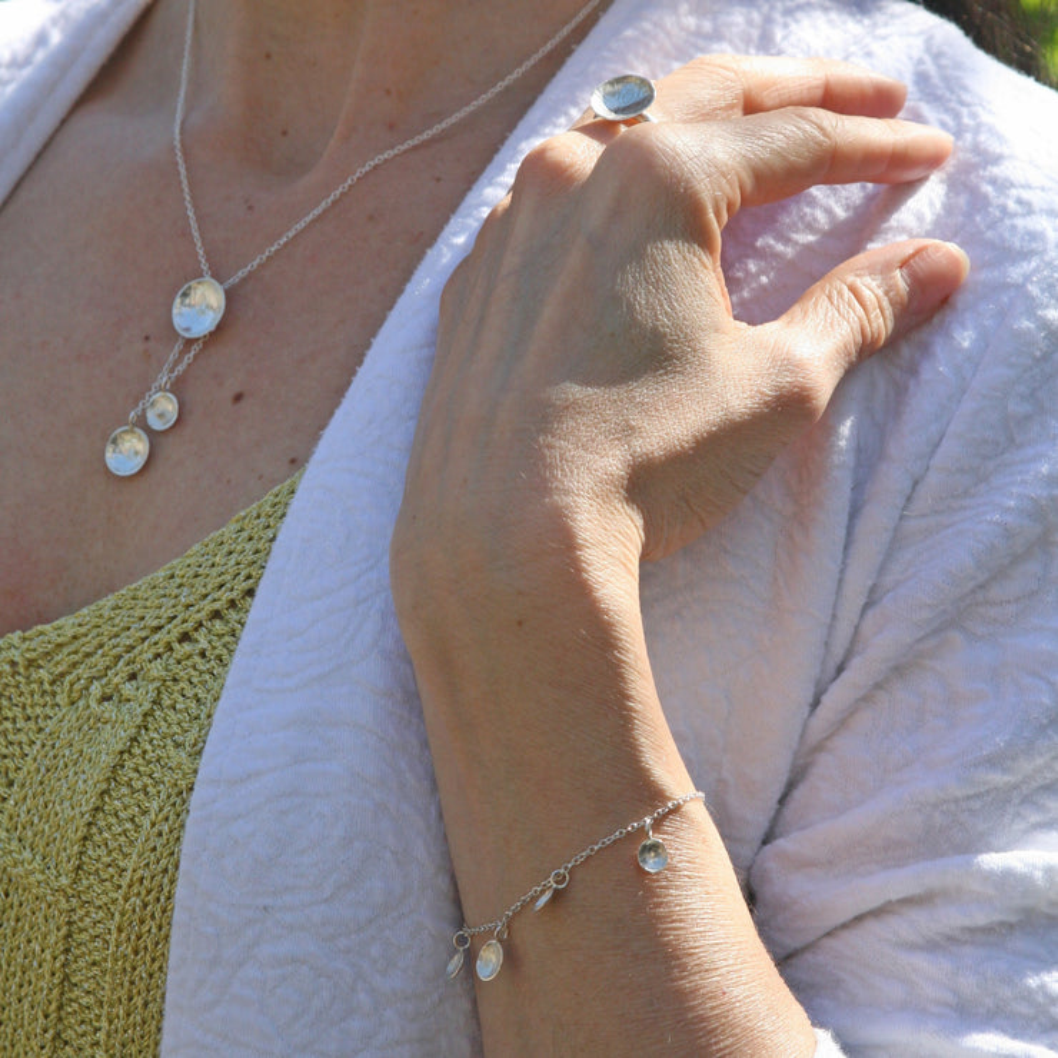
Operator: What size is the silver bracelet located at column 554, row 884 along its longest edge, in inches? Digits only.
Robot: 2.4
Operator: How far apart are the silver ring located at column 625, row 99 and the silver bracelet located at column 554, row 884 in real space, point to point, in inches? Digits only.
Robot: 6.7
Operator: I want to know how far the silver bracelet located at column 554, row 884 is from the camera. Report lengths in inches. Digits only.
Robot: 13.9
Operator: What distance separates the silver ring located at column 625, row 99 from the camera, in inches? Digits only.
Robot: 15.8
